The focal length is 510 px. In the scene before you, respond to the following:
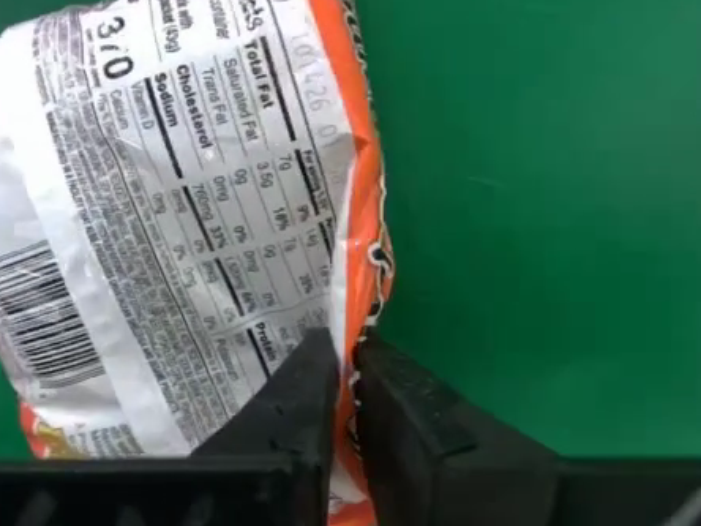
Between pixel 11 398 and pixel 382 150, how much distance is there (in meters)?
0.140

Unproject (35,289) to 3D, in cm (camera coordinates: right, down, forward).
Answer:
(-6.8, 0.6, 10.4)

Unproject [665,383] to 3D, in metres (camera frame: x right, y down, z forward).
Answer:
(0.072, 0.028, 0.125)

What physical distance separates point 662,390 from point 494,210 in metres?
0.057

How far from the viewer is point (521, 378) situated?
0.129m

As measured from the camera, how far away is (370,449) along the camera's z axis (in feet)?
0.284

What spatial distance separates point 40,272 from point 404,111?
89mm

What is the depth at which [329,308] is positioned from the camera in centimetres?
10.4

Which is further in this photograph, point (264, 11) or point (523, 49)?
point (523, 49)

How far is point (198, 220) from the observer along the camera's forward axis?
3.98 inches

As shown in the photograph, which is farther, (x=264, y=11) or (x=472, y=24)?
(x=472, y=24)

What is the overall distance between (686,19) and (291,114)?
0.084 meters

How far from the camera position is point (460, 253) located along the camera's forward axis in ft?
0.413

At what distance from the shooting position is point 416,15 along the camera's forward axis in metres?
0.118

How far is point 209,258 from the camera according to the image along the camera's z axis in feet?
0.340

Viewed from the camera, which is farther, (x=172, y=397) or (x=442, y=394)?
(x=172, y=397)

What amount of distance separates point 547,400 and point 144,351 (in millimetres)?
96

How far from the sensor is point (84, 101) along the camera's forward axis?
96mm

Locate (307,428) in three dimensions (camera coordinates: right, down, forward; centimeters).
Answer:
(-0.6, 2.1, 6.4)

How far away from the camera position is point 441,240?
0.126 metres

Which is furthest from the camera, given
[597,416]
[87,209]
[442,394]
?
[597,416]

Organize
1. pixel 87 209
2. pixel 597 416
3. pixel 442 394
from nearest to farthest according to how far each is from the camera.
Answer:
pixel 442 394 < pixel 87 209 < pixel 597 416

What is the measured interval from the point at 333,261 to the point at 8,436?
136mm
